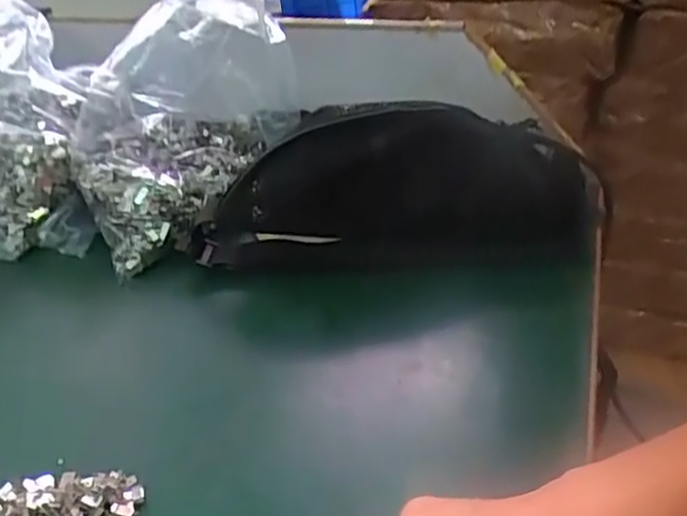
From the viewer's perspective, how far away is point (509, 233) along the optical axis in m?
0.506

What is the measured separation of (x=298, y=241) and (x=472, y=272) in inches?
5.37

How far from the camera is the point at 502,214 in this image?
0.500 m

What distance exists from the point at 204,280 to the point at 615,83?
3.046ft

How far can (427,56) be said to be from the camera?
23.45 inches

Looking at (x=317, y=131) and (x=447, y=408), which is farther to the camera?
(x=447, y=408)

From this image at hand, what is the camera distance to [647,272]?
4.360 ft

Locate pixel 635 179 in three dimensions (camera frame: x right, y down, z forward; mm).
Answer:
(541, -145, 1223)

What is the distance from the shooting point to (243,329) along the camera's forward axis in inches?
20.39

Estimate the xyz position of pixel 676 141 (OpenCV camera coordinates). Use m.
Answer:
(0.599, -0.210, 1.186)

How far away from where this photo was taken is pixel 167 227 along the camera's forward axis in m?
0.525

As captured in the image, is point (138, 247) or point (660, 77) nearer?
point (138, 247)

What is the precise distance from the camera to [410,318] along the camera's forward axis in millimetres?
494

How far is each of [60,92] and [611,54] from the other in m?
0.992

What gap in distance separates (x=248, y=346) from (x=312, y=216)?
0.121 meters

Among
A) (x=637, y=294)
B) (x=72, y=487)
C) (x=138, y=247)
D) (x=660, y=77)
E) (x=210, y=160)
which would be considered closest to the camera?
(x=72, y=487)

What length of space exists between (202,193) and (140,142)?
82 millimetres

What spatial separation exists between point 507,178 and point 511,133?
0.110 ft

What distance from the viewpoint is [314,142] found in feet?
1.493

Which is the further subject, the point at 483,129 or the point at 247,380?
the point at 247,380

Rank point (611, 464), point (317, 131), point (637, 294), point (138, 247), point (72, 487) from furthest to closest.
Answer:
point (637, 294), point (138, 247), point (317, 131), point (72, 487), point (611, 464)

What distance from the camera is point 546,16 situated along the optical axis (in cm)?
109.5

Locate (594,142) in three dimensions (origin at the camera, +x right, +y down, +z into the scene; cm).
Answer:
(46.2, -21.3, 121.5)
